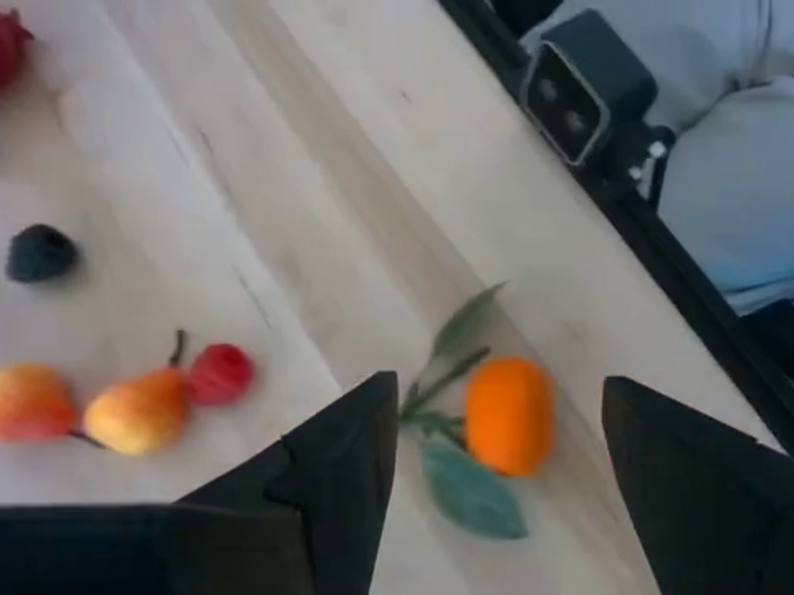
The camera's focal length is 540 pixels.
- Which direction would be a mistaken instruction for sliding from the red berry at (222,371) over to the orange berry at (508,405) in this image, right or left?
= left
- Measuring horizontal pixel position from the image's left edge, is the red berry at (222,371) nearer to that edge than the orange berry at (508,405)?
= yes
